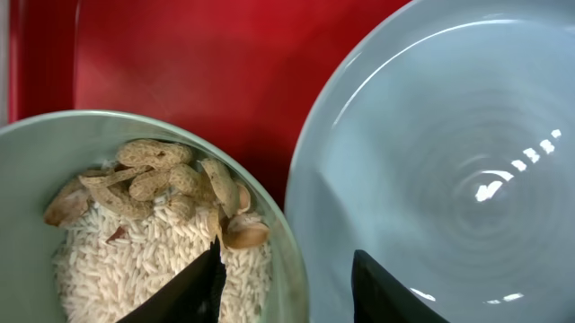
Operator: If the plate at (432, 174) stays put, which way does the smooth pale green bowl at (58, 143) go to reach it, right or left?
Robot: Right
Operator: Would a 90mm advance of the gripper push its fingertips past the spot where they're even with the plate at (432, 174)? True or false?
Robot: True
